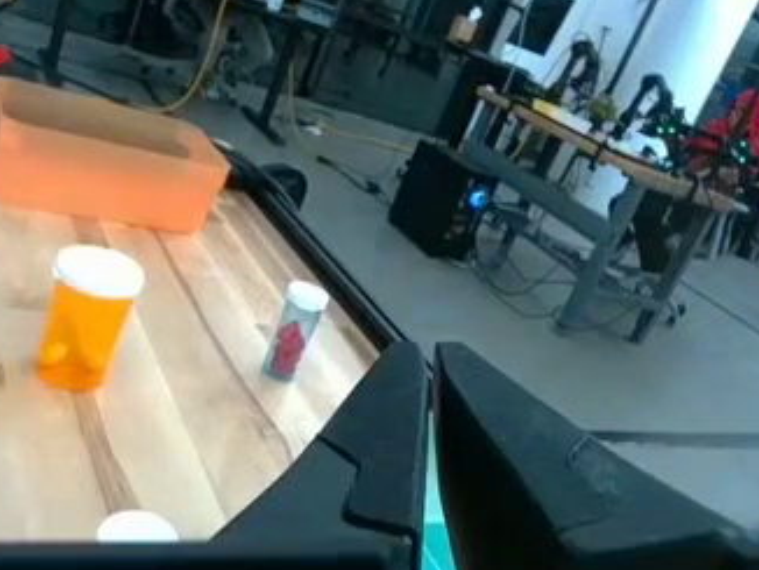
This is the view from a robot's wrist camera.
<question>I need to line up with the white cap @ [98, 271]. How far sideways (cm)? Round it.</question>
<answer>Looks like 15cm to the left.</answer>
<question>Work out how far the white cap @ [98, 271] is from the camera's viewpoint. Report lengths in cm. Round it.</question>
<answer>39cm.</answer>
